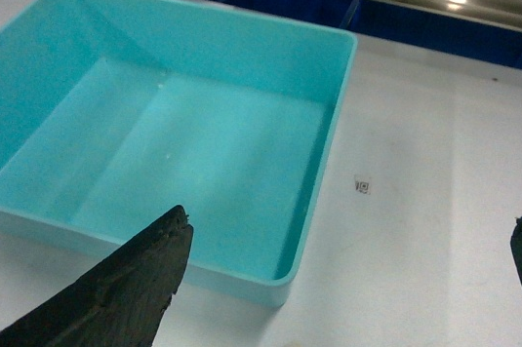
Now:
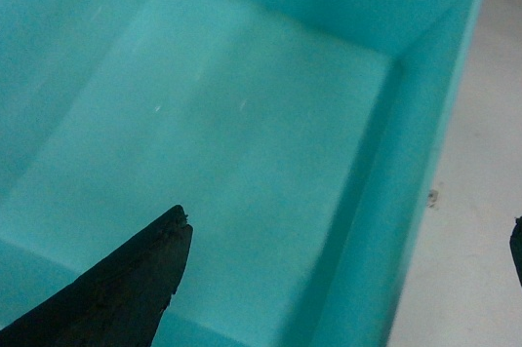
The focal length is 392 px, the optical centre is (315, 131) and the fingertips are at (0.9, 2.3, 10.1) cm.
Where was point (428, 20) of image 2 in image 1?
[336, 75]
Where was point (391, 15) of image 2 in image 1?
[315, 74]
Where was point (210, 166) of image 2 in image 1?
[206, 187]
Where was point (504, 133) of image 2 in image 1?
[413, 140]
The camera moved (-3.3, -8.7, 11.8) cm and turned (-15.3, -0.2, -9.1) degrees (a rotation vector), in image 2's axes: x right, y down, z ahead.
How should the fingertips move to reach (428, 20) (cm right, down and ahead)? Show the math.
Same point in image 1: (336, 75)
Lens distortion: small
Without the rotation = (336, 75) rotated by (15.3, 0.2, 9.1) degrees = (357, -34)
Shift in x = 357 - 428 = -71 px
Pixels from centre = 357 - 315 = 42 px
Depth = (focal length × move right - pixels from centre × move ahead) / shift = (392 × (-3.3) - 42 × 11.8) / (-71) = (-1293.6 - 495.6) / (-71) = -1789.2 / (-71) = 25.2 cm
Right of the camera = (x - centre x) × depth / focal length = (428 - 315) × 25.2 / 392 = 7.3 cm
Down from the camera = (y - centre y) × depth / focal length = (20 - 131) × 25.2 / 392 = -7.1 cm
From the fingertips = (right, down, depth) - fingertips = (7.3, -7.1, 25.2) - (0.9, 2.3, 10.1) = (6.4, -9.4, 15.1) cm
Is that point where the fingertips would close? no
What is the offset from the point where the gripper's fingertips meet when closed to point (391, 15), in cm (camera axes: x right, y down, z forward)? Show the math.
Same point in image 1: (315, 74)
Lens distortion: small
Without the rotation = (315, 74) rotated by (15.3, 0.2, 9.1) degrees = (335, -39)
Shift in x = 335 - 391 = -56 px
Pixels from centre = 335 - 315 = 20 px
Depth = (focal length × move right - pixels from centre × move ahead) / shift = (392 × (-3.3) - 20 × 11.8) / (-56) = (-1293.6 - 236) / (-56) = -1529.6 / (-56) = 27.3 cm
Right of the camera = (x - centre x) × depth / focal length = (391 - 315) × 27.3 / 392 = 5.3 cm
Down from the camera = (y - centre y) × depth / focal length = (15 - 131) × 27.3 / 392 = -8.1 cm
From the fingertips = (right, down, depth) - fingertips = (5.3, -8.1, 27.3) - (0.9, 2.3, 10.1) = (4.4, -10.4, 17.2) cm
Is that point where the fingertips would close? no
